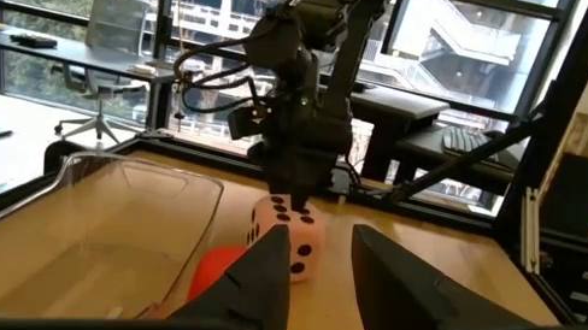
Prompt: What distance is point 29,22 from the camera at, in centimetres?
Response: 282.2 cm

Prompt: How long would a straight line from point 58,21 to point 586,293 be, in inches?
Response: 130.9 in

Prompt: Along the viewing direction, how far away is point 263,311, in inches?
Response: 2.4 in

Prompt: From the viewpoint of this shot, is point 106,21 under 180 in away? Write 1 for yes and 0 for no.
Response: 1

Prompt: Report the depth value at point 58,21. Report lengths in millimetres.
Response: 2792 mm

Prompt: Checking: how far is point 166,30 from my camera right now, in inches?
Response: 104.8 in

